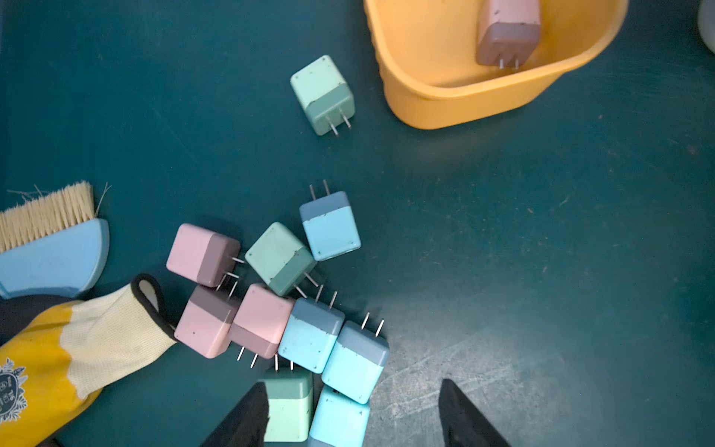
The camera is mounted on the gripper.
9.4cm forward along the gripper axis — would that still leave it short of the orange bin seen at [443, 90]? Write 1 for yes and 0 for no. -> 1
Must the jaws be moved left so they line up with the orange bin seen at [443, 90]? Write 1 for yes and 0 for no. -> 0
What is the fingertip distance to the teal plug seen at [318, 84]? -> 20.8cm.
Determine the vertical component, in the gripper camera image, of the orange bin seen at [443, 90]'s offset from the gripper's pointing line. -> 9.4cm up.
